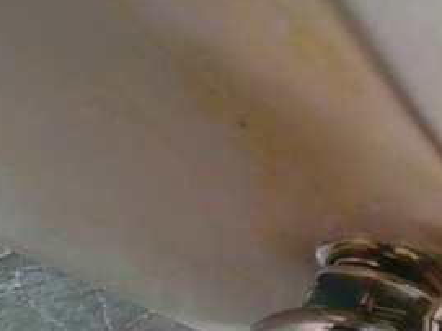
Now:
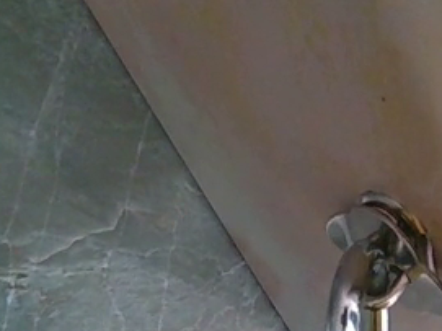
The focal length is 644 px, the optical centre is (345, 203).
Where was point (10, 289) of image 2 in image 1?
out of view
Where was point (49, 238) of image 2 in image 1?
out of view
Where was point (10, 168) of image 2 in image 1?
out of view
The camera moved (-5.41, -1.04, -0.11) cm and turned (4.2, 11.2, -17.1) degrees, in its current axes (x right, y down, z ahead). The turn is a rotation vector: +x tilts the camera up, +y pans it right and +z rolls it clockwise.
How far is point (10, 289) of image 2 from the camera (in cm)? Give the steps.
In image 1: out of view, so can't triangulate
Depth by eye: about 10.7 cm
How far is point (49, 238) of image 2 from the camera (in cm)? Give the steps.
In image 1: out of view, so can't triangulate
Depth by eye: about 11.0 cm
